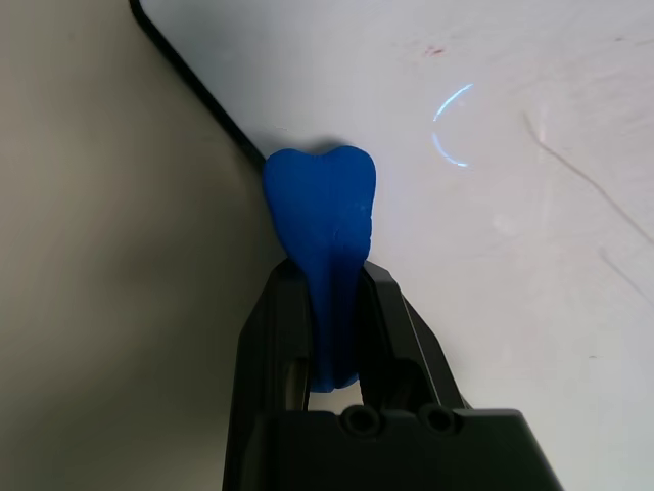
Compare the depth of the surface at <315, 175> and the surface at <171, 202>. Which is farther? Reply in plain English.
I'd go with the surface at <171, 202>.
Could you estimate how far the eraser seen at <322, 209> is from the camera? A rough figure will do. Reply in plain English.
The eraser seen at <322, 209> sits about 115 millimeters away.
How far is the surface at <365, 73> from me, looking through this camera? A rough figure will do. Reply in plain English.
118 millimeters.
